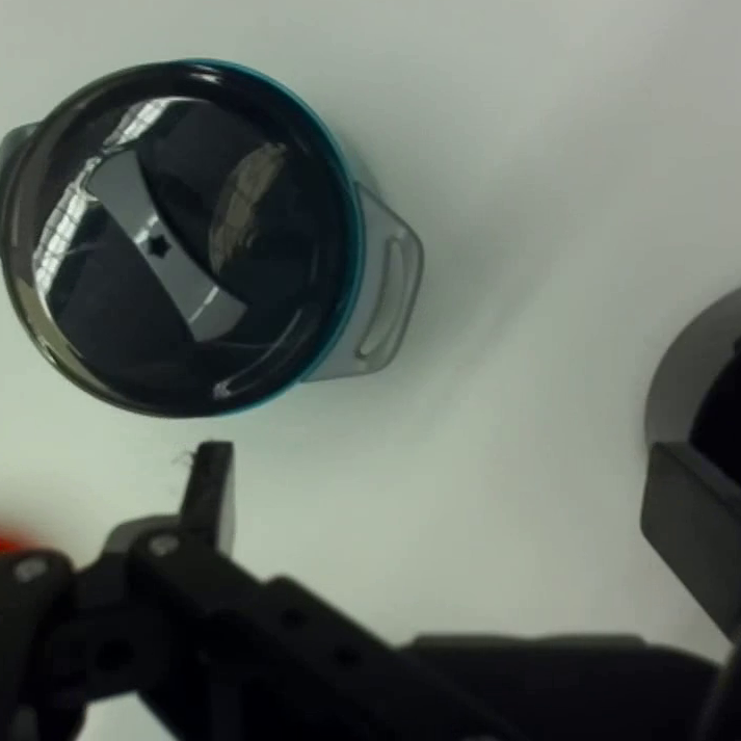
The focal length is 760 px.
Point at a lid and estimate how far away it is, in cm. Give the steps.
Location: (182, 212)
Edge pixels: (174, 415), (186, 62)
Apparent span = √((186 − 174)² + (415 − 62)²) = 353 px
Physical span ≈ 10.9 cm
Depth = focal length × physical span / apparent span = 760 × 10.9 / 353 = 23.5 cm
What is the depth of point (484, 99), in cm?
29.0
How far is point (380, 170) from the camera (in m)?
0.30
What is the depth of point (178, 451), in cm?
34.3
